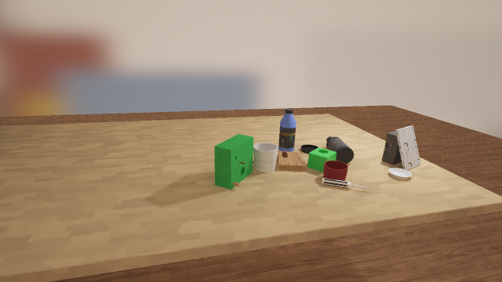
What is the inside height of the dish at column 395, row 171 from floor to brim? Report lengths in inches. About 0.4 inches
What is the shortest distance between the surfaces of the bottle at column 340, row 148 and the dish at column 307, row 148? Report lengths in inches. About 1.1 inches
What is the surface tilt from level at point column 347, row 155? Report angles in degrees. About 90 deg
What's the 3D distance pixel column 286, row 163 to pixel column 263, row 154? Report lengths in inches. About 3.9 inches
